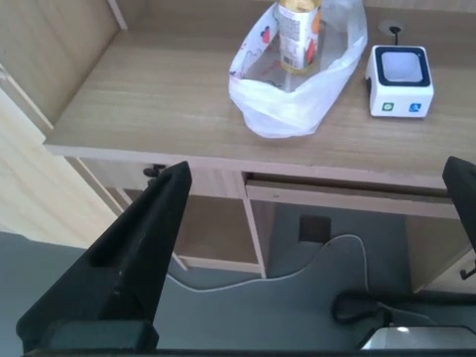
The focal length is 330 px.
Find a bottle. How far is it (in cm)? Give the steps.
Location: (293, 44)
Edge pixels: (280, 37), (318, 37)
Span in pixels = 318 - 280 = 38 px
Actual span ≈ 6.9 cm
Distance from the camera = focal length · actual span / span in pixels = 330 · 6.9 / 38 = 59.9 cm
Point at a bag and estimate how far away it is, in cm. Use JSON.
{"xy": [284, 112], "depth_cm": 49.2}
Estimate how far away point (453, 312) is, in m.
1.077
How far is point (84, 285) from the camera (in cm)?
7.7
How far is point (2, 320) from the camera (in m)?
1.079
